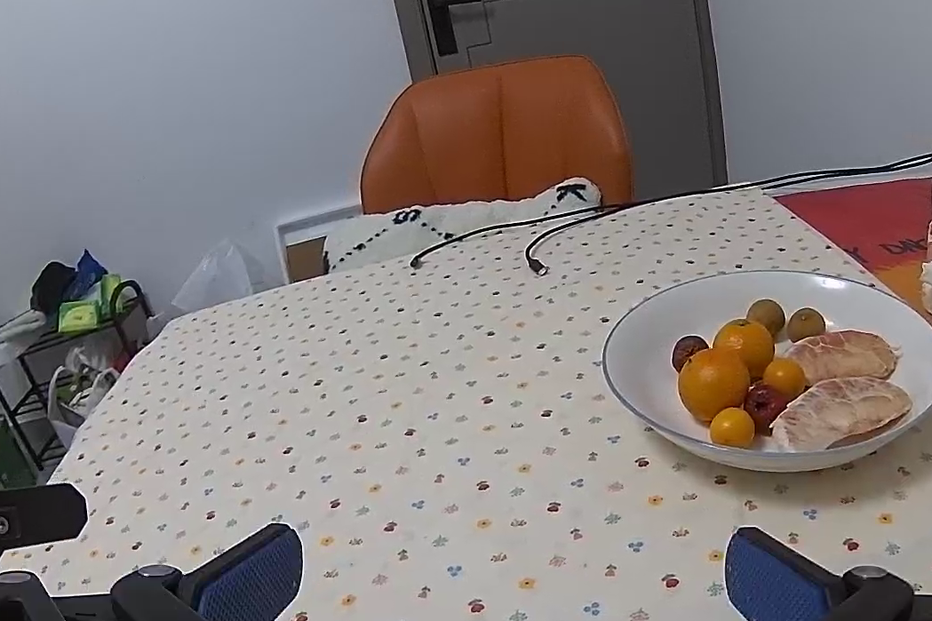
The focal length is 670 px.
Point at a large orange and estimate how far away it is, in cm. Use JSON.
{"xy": [715, 380], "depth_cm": 35.5}
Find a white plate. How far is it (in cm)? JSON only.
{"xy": [641, 376], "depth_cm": 40.2}
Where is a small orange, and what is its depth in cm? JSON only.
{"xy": [750, 340], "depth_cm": 38.6}
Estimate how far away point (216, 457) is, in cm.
44.7
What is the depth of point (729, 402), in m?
0.353
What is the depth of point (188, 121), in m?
1.707
